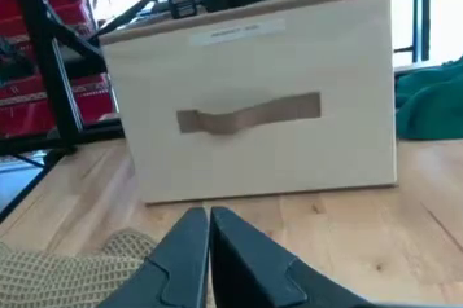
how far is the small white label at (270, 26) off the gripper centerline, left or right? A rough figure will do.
8 centimeters to the right
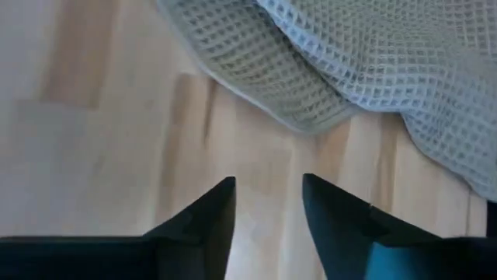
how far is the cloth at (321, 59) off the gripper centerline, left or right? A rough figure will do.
4 centimeters to the right
